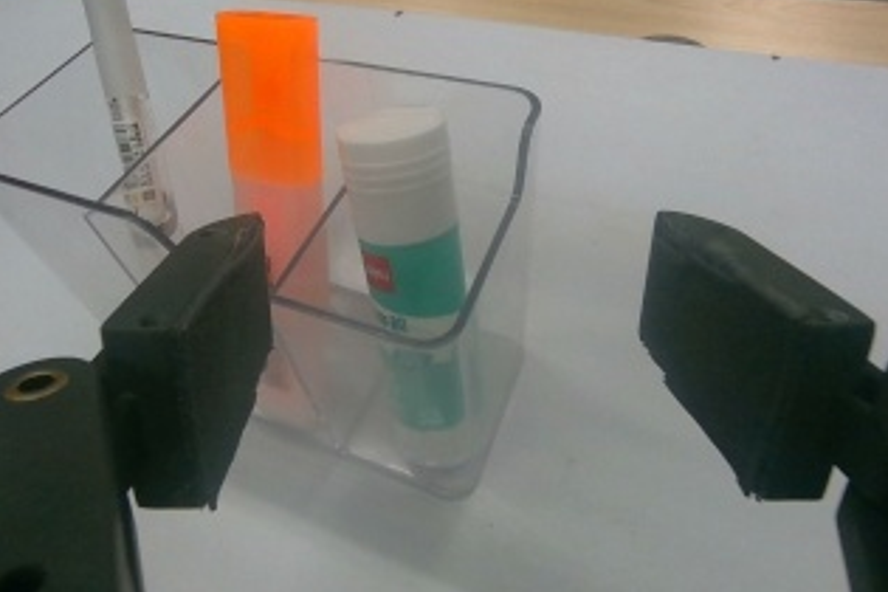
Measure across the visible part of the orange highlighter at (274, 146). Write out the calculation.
True span ≈ 2.5 cm
Opposite edges: (227, 149), (323, 143)
Span in pixels = √((323 - 227)² + (149 - 143)²) = 96 px
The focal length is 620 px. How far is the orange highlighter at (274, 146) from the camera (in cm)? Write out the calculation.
Depth = focal length · true span / span in pixels = 620 · 2.5 / 96 = 16.1 cm
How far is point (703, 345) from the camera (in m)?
0.09
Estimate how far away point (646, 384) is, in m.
0.20
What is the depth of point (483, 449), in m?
0.18
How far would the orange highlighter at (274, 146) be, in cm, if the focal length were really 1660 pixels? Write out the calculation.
Depth = focal length · true span / span in pixels = 1660 · 2.5 / 96 = 43.2 cm
